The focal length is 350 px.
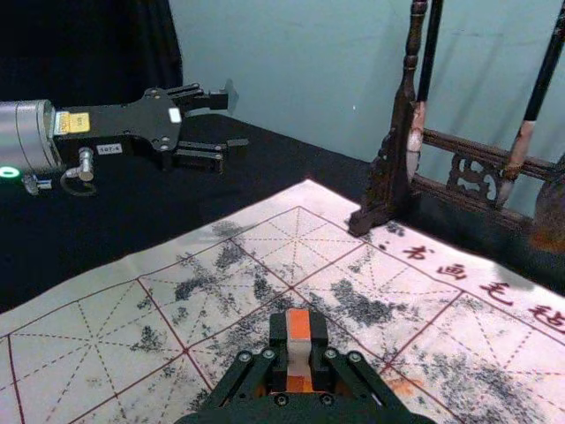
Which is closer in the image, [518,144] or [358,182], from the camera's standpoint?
[518,144]

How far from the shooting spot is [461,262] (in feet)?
1.024

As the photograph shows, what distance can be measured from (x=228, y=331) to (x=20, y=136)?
207mm

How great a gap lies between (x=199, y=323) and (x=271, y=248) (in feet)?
0.352

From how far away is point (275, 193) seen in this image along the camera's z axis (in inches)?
17.52

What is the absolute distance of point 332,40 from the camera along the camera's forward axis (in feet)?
1.605

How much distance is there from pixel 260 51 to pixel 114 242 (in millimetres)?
422

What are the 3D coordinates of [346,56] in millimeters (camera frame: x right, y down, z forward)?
(92, -217, 483)

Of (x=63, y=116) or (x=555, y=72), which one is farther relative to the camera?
(x=555, y=72)

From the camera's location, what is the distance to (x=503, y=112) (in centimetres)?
35.8

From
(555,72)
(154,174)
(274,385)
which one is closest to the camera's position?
(274,385)

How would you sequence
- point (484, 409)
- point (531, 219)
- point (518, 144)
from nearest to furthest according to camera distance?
point (484, 409), point (518, 144), point (531, 219)

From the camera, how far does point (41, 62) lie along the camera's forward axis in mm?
707

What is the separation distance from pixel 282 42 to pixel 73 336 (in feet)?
1.653

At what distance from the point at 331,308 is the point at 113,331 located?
0.554 feet

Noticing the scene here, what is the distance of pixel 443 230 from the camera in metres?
0.357

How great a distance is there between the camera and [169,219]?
401mm

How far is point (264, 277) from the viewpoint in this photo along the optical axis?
309 millimetres

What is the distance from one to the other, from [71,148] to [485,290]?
34.7cm

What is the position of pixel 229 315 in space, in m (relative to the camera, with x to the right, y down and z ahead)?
(-0.040, 0.082, 0.273)

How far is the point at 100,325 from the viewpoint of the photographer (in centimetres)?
27.0

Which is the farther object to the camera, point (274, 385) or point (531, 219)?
point (531, 219)

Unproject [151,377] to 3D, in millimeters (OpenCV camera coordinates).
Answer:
(-86, 110, 230)
